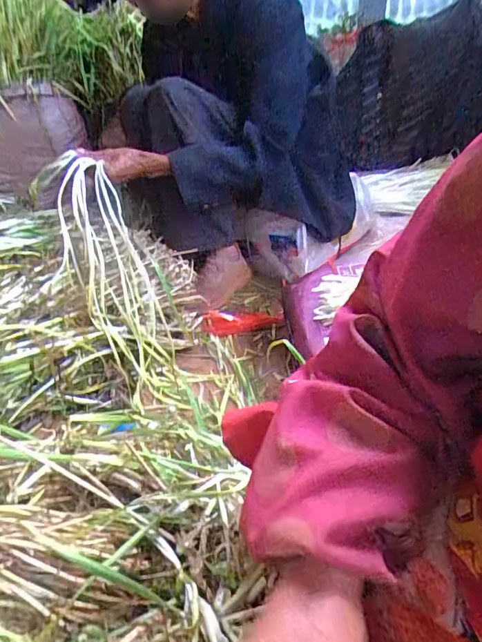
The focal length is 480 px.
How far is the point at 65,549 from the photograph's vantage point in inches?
18.48

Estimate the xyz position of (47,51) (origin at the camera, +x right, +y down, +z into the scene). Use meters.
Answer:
(-0.513, -0.717, 1.279)

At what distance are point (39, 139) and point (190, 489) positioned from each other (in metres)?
1.23

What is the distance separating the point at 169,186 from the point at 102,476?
2.723 feet

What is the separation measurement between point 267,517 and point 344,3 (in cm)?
220.8

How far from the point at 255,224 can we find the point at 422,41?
115.7 cm

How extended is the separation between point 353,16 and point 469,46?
45.4 cm

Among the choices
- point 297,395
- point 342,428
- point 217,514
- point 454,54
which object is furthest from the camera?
point 454,54

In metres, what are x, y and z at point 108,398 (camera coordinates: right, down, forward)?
(-0.250, 0.146, 0.904)

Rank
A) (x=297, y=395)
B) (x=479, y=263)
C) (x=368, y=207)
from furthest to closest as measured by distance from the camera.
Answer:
(x=368, y=207)
(x=297, y=395)
(x=479, y=263)

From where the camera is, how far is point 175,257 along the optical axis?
1.03 m

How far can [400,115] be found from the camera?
6.124 feet

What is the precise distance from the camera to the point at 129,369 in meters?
0.93

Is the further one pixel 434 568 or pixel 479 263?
pixel 434 568

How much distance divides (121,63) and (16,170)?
0.46 m

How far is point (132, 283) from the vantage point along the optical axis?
934mm

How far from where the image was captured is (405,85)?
1.82 metres

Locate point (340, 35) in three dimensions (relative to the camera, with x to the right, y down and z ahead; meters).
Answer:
(0.380, -1.088, 1.832)

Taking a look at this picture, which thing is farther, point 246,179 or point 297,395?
point 246,179

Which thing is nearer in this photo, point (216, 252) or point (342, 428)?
point (342, 428)

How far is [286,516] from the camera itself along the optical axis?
9.92 inches

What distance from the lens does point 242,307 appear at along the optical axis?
117.2 centimetres

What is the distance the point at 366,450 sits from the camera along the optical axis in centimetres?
27.1
